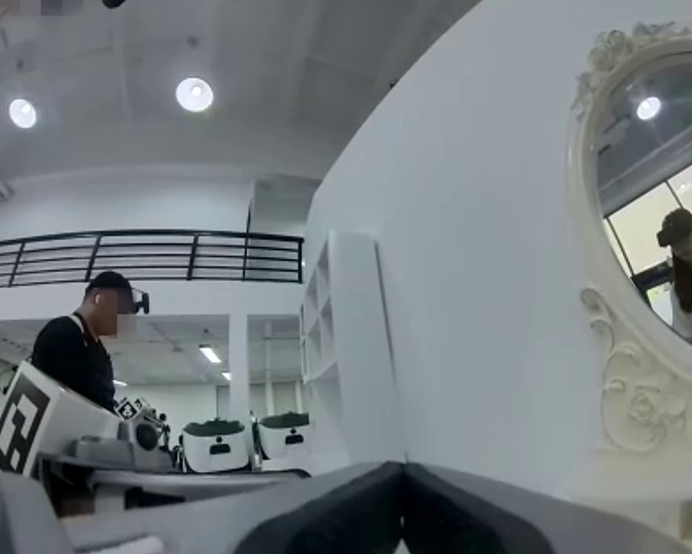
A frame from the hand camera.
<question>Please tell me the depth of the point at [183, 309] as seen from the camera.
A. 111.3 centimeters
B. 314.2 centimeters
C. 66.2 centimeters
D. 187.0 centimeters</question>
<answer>B</answer>
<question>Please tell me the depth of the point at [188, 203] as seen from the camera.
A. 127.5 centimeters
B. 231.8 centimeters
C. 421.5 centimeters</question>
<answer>C</answer>
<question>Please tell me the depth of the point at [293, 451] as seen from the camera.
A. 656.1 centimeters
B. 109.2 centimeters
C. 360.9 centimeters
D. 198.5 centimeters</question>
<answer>D</answer>
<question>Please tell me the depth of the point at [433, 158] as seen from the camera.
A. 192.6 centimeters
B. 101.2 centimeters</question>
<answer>B</answer>
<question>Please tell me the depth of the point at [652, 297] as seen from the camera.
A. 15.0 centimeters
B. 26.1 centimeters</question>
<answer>B</answer>
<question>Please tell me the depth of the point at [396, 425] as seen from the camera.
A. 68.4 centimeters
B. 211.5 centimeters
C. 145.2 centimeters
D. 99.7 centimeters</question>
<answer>D</answer>
